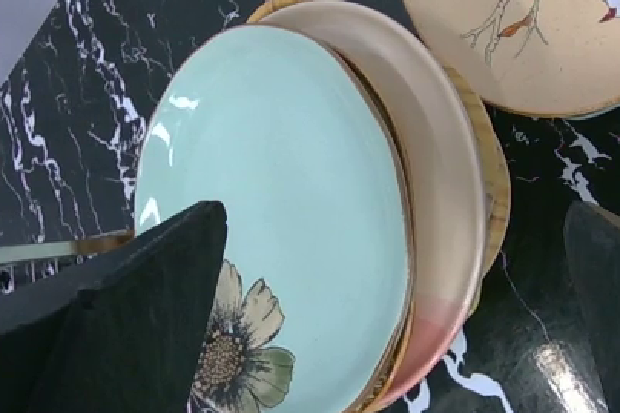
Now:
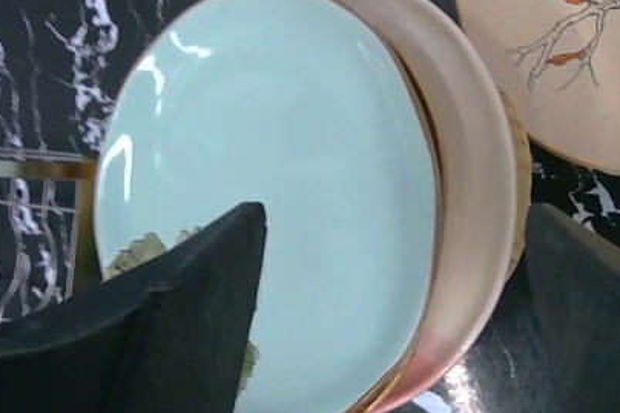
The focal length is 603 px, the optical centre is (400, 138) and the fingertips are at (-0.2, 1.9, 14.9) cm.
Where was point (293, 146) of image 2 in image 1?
[281, 164]
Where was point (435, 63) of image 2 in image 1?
[386, 60]
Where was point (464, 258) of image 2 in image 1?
[447, 222]
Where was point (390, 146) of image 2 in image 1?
[353, 140]
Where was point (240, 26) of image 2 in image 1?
[216, 71]
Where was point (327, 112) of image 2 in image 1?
[302, 126]
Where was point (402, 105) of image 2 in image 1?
[355, 100]
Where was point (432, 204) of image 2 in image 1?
[395, 182]
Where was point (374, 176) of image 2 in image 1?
[349, 170]
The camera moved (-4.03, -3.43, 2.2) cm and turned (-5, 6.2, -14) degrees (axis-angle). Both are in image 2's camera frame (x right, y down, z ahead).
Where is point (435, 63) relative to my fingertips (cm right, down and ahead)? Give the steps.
Same point in image 1: (386, 60)
Lens distortion: small
Without the rotation = (386, 60) rotated by (5, -6.2, 14) degrees = (346, -4)
Disparity in x = 346 - 435 = -89 px
Pixels from centre = 346 - 400 = -54 px
Depth = (focal length · move right - pixels from centre · move ahead) / disparity = (603 · (-4.03) - (-54) · 2.2) / (-89) = (-2430.09 - (-118.8)) / (-89) = -2311.29 / (-89) = 26.0 cm
Right of the camera = (x - centre x) · depth / focal length = (435 - 400) · 26.0 / 603 = 1.5 cm
Down from the camera = (y - centre y) · depth / focal length = (63 - 138) · 26.0 / 603 = -3.2 cm
Offset = (right, down, depth) - fingertips = (1.5, -3.2, 26.0) - (-0.2, 1.9, 14.9) = (1.7, -5.1, 11.1) cm
Is that point where the fingertips would close? no
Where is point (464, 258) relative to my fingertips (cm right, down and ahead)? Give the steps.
Same point in image 1: (447, 222)
Lens distortion: small
Without the rotation = (447, 222) rotated by (5, -6.2, 14) degrees = (367, 170)
Disparity in x = 367 - 464 = -97 px
Pixels from centre = 367 - 400 = -33 px
Depth = (focal length · move right - pixels from centre · move ahead) / disparity = (603 · (-4.03) - (-33) · 2.2) / (-97) = (-2430.09 - (-72.6)) / (-97) = -2357.49 / (-97) = 24.3 cm
Right of the camera = (x - centre x) · depth / focal length = (464 - 400) · 24.3 / 603 = 2.6 cm
Down from the camera = (y - centre y) · depth / focal length = (258 - 138) · 24.3 / 603 = 4.8 cm
Offset = (right, down, depth) - fingertips = (2.6, 4.8, 24.3) - (-0.2, 1.9, 14.9) = (2.8, 2.9, 9.4) cm
Is that point where the fingertips would close? no
